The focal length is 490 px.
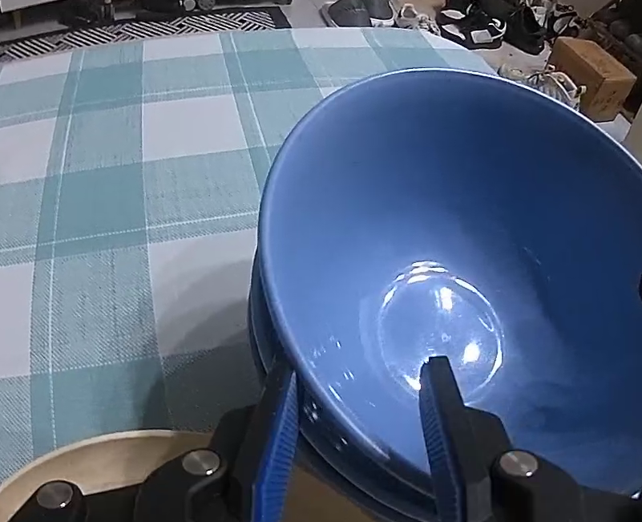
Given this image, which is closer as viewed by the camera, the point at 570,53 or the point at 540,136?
the point at 540,136

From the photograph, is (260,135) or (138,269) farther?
(260,135)

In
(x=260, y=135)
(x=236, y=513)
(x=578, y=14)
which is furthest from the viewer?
(x=578, y=14)

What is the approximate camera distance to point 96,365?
0.273 meters

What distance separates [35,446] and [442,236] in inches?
9.95

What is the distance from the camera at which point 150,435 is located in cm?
20.9

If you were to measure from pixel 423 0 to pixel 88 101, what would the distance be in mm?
2102

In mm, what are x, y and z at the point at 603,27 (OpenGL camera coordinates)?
(1168, 975, -1642)

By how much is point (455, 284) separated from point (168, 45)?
0.447 m

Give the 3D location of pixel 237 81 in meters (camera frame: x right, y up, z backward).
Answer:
(-0.087, 0.181, -0.473)

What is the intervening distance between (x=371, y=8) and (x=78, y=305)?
1.785 m

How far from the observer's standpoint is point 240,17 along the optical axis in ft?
5.521

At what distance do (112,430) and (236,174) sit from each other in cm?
22.0

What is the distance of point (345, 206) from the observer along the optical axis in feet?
0.650

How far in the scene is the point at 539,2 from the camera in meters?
1.934

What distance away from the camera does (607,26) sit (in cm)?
162.2

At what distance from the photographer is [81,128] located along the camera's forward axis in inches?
15.84

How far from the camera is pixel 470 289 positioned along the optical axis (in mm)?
231

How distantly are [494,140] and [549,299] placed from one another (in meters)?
0.083

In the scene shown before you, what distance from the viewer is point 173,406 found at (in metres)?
0.266

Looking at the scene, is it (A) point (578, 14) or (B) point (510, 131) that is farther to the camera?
(A) point (578, 14)

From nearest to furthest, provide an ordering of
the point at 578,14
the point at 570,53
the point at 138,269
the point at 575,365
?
the point at 575,365
the point at 138,269
the point at 570,53
the point at 578,14

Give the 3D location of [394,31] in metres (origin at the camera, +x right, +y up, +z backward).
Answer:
(0.093, 0.300, -0.589)
